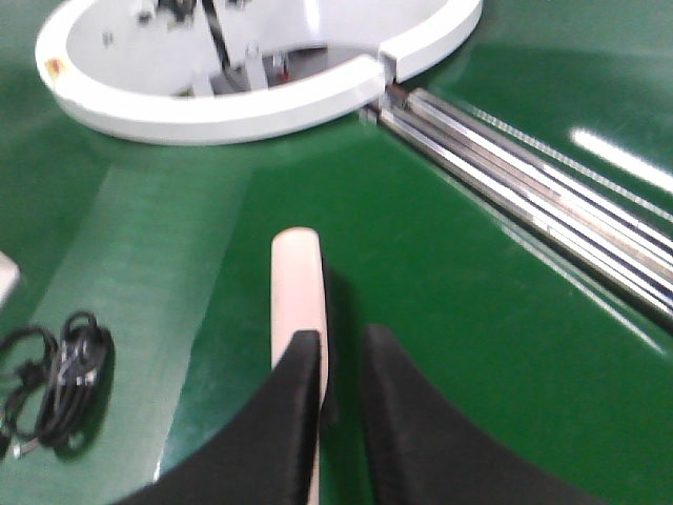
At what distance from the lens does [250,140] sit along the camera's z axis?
0.572 meters

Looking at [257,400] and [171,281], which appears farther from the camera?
[171,281]

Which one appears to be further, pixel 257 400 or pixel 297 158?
pixel 297 158

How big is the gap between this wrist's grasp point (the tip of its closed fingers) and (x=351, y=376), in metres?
0.271

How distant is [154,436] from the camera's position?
1.200ft

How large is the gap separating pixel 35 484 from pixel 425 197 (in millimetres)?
382

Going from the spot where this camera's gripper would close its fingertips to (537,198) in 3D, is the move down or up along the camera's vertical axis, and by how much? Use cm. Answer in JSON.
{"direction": "up", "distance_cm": 6.5}

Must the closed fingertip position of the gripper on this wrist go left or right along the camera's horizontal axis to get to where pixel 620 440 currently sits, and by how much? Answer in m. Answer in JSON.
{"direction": "right", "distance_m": 0.179}

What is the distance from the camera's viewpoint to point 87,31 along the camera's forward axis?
2.466 ft

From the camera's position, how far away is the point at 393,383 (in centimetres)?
9.0

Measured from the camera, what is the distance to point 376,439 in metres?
0.102

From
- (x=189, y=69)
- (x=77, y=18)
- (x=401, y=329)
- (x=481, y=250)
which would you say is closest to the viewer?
(x=401, y=329)

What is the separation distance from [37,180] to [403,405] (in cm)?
58.7

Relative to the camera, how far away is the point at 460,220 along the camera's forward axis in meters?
0.473

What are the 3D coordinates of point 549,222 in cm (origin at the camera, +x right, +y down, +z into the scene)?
(18.5, -1.2, 46.3)

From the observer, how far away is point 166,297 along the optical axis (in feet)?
1.453

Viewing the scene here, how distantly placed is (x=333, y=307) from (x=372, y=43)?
2.368ft

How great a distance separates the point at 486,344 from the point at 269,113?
32.6 centimetres

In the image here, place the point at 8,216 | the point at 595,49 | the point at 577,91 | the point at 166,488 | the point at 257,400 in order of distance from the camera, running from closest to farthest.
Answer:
the point at 166,488
the point at 257,400
the point at 8,216
the point at 577,91
the point at 595,49

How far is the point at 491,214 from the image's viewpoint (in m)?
0.476

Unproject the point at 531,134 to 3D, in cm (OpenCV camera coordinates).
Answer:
(20.0, -10.7, 54.7)

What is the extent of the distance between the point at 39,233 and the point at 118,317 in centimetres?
14.6

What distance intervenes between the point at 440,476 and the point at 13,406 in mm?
429

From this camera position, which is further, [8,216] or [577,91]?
[577,91]

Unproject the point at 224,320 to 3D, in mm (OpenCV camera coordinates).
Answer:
(-95, 69, 422)

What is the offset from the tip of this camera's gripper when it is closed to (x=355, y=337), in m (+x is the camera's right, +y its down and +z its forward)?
(0.012, 0.048, 0.282)

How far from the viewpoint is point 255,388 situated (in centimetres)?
38.2
